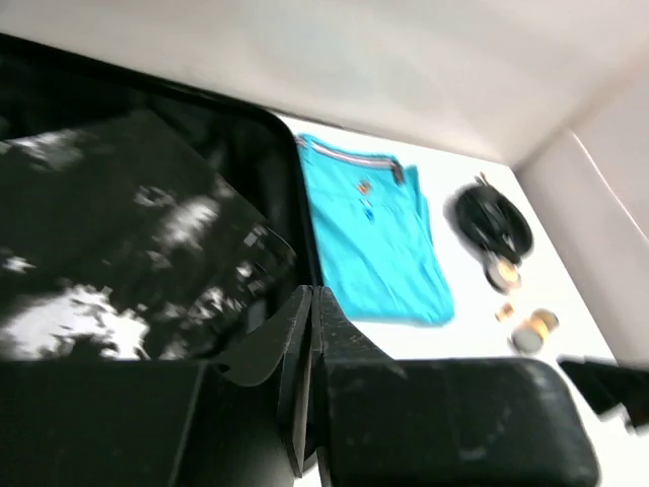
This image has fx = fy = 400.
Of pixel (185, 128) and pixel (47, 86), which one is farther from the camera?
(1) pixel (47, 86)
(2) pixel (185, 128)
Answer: (2)
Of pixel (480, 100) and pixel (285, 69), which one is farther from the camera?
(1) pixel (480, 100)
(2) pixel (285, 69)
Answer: (1)
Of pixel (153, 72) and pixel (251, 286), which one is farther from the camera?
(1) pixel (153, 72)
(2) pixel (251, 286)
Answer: (1)
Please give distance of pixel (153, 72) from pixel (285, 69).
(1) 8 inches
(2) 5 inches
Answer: (1)
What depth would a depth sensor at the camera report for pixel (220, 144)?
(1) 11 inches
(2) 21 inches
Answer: (2)
